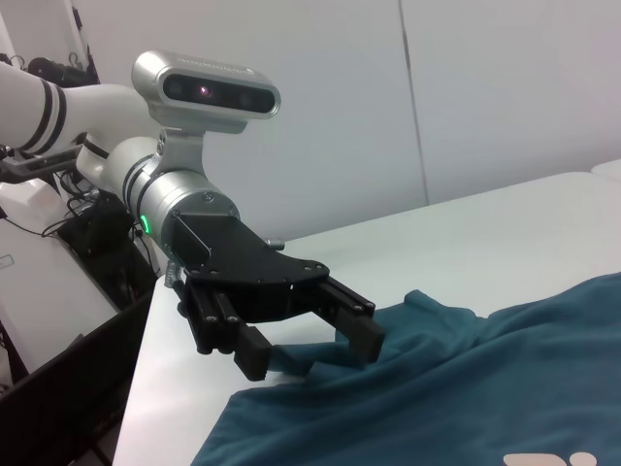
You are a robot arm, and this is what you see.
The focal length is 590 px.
How far off is the spot at column 128, row 438 from whoever took this picture? Use centimetres. Leave out the unit. Answer: 46.0
How much greater is the camera distance to the spot at column 544, row 431 than to the spot at column 213, row 337? Use centimetres. Leave out the unit. Answer: 6.6
At what distance from the camera does the spot at column 598, row 252 appear? Use centimetres. Leave out the unit. Answer: 57.1
